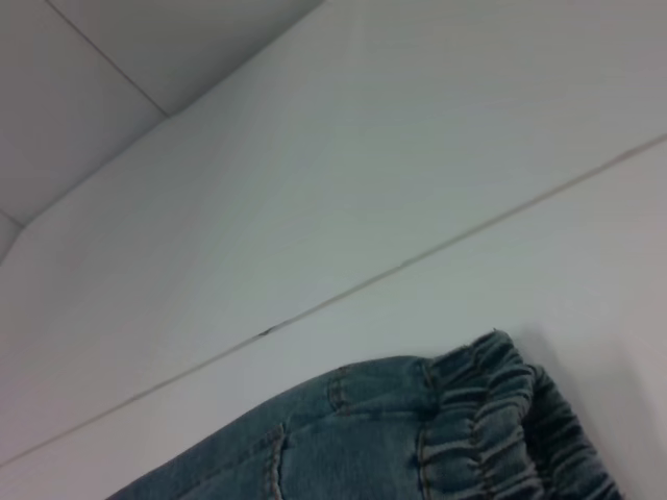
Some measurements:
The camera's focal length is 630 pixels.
Using depth, how far is the surface at (156, 367) from the surface at (240, 146) (cm)? Tell me briefly. -> That's roughly 29.5 centimetres.
What distance separates the surface at (475, 268) from the camera (cm)? Tell me briefly. -> Its depth is about 34.7 centimetres.
what is distance of the surface at (33, 390) to the camera
Use cm. Tell me briefly. -> 65.2 centimetres or so.
Which is closest to the camera between the surface at (156, 367) and the surface at (25, 179)? Tell me briefly. -> Going with the surface at (156, 367).
What is the depth value of the surface at (610, 484) (cm)? Tell me briefly. -> I'd say 20.3 centimetres.
Tell me how far into the scene the surface at (240, 146) sits, measured from the camera. Use cm. Tell me briefly. -> Somewhere near 71.5 centimetres.
